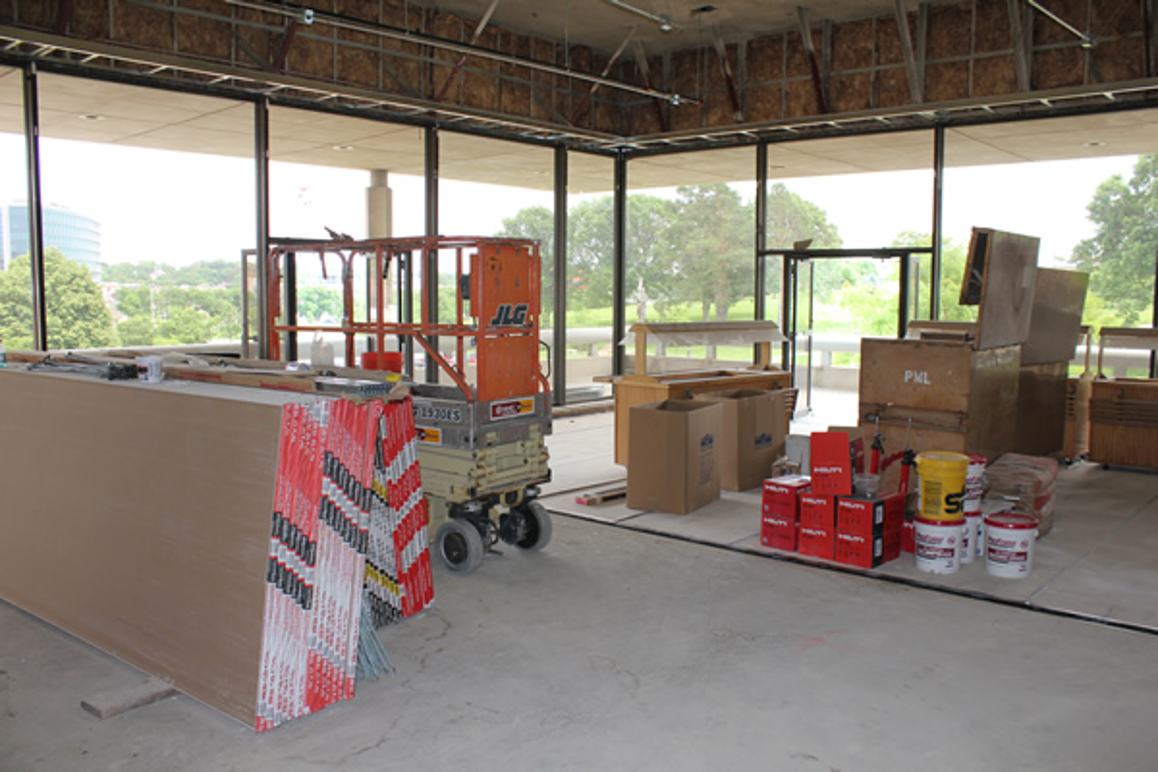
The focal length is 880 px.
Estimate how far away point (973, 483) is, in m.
5.531
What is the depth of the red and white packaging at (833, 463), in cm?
543.0
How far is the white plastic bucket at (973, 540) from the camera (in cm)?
553.1
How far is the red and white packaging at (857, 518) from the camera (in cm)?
543.0
